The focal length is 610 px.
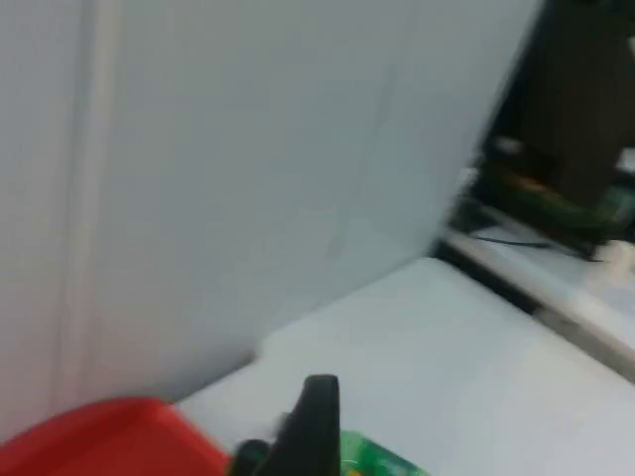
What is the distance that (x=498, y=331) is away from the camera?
102.8 cm

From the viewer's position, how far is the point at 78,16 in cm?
34.5

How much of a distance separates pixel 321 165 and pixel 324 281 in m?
0.24

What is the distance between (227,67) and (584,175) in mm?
773

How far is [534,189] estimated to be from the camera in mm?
1150

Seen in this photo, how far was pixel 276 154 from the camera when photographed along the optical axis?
0.58 meters

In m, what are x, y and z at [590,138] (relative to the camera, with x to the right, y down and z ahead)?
(0.443, -0.182, 1.011)

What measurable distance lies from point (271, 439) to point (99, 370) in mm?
205

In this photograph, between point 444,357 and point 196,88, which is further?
point 444,357

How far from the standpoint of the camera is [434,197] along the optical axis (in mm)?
976

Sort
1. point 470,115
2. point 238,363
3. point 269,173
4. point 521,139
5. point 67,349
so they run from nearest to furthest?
point 67,349 < point 269,173 < point 238,363 < point 470,115 < point 521,139

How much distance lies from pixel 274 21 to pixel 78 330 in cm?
30.2

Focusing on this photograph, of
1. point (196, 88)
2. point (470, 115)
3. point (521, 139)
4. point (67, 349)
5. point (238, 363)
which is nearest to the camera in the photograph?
point (196, 88)

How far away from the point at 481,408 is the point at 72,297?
0.57m

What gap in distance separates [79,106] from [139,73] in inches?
1.79

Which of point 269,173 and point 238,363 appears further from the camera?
point 238,363

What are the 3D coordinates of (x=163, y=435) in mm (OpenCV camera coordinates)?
(-161, 190, 624)

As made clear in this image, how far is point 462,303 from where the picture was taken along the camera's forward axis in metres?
1.07

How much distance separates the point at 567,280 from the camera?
1.14 metres

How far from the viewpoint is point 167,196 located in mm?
499

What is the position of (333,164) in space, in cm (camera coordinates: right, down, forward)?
(1.4, -9.5, 68.2)

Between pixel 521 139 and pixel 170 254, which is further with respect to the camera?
pixel 521 139

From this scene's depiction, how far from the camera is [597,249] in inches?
45.25
